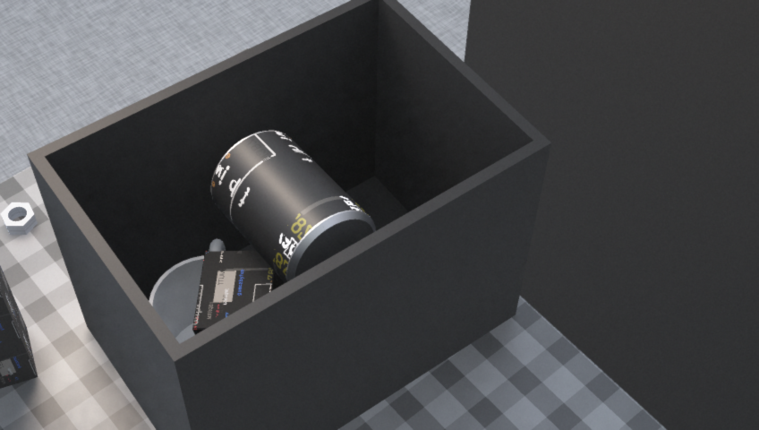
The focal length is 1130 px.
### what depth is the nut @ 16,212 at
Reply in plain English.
About 40 in from the camera.

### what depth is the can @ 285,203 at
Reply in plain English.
About 30 in from the camera.

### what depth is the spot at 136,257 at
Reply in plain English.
About 36 in from the camera.

